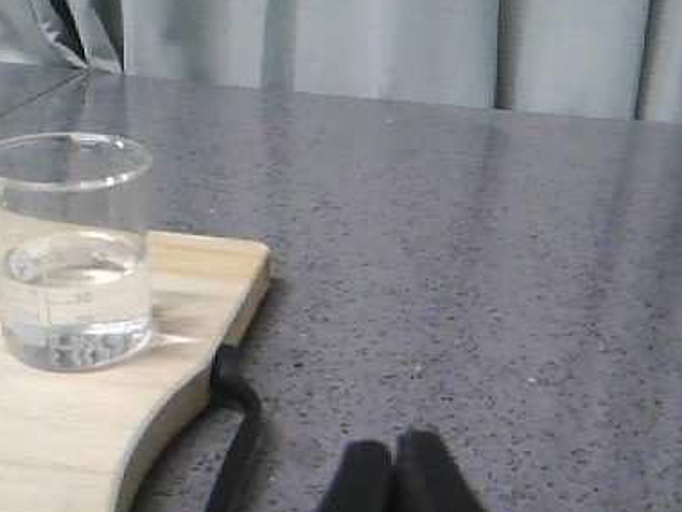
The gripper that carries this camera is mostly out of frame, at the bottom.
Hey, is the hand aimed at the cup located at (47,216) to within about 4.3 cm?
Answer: no
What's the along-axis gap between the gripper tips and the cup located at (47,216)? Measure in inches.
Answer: 5.5
